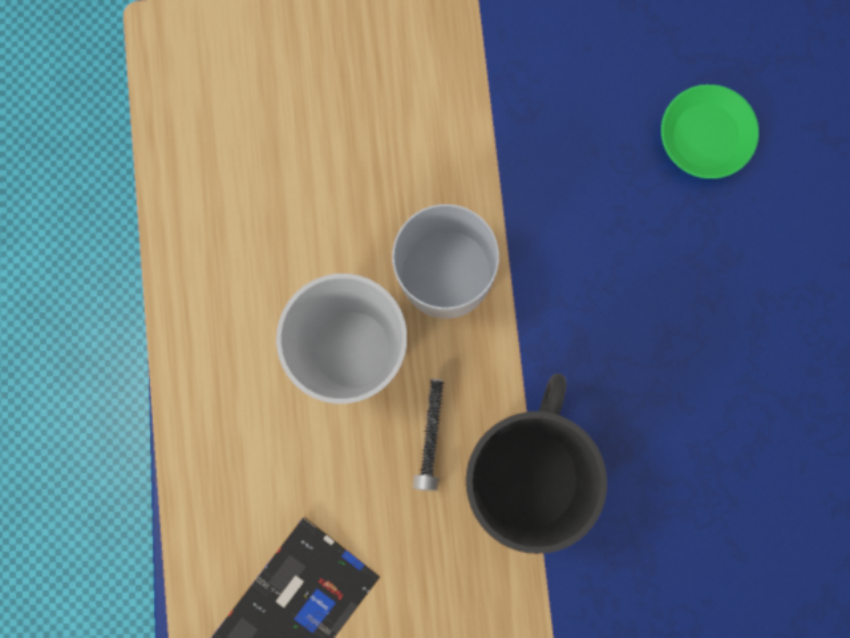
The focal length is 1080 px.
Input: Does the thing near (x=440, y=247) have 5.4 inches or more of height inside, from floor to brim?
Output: Nope.
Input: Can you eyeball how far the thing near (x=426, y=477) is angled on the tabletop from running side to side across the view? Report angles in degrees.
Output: 84 degrees.
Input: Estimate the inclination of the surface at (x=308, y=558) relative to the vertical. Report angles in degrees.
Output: 81 degrees.
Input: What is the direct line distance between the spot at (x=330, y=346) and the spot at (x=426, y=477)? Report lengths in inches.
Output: 4.7 inches.
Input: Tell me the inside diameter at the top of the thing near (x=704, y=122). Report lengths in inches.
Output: 2.7 inches.
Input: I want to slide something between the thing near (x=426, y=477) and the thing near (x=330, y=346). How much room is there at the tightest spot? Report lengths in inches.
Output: 1.1 inches.
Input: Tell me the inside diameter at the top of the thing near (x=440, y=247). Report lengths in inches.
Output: 2.7 inches.
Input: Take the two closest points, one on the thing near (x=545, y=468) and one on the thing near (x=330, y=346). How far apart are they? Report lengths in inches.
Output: 2.7 inches.
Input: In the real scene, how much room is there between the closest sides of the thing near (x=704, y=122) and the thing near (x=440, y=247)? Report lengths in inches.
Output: 5.9 inches.
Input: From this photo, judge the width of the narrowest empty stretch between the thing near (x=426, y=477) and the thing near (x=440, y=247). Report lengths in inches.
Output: 1.8 inches.
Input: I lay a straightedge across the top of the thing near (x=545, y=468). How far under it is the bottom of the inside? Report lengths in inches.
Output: 3.8 inches.
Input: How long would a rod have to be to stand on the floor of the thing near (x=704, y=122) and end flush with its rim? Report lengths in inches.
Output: 0.4 inches.
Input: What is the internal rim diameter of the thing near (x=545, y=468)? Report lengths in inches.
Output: 3.2 inches.
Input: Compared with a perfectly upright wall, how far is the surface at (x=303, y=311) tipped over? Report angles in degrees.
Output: 10 degrees.
